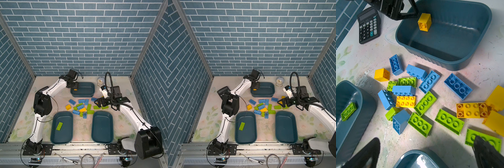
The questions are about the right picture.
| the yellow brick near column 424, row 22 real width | 0.047 m |
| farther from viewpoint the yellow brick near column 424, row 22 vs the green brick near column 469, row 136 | the yellow brick |
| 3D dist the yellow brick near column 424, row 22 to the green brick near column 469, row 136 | 0.333 m |
